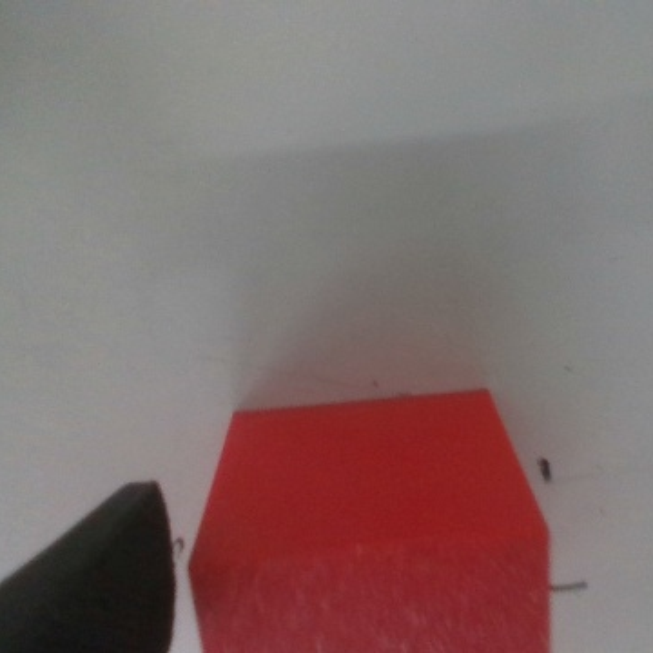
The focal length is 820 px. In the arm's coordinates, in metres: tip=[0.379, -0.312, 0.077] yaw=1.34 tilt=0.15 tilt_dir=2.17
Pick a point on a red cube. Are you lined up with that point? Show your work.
Red cube: at (372, 545)
Spot straight below the gripper: (437, 527)
Error right in the image ≈ -0.010 m
Error up in the image ≈ 0.002 m
Image right, in the arm's axes = (cos(yaw), sin(yaw)) = (cos(1.34), sin(1.34)) = (0.229, 0.973)
Image up, in the arm's axes = (-sin(yaw), cos(yaw)) = (-0.973, 0.229)
Move = error right × image right + error up × image up = -0.010 × (0.229, 0.973) + 0.002 × (-0.973, 0.229) = (-0.004, -0.009) m
Target = tip + move = (0.379, -0.312) + (-0.004, -0.009) = (0.375, -0.321) m
Distance to move = √((-0.004)² + (-0.009)²) = 0.010 m
Lined up (within 0.02 m)? 0.010 < 0.02, so yes
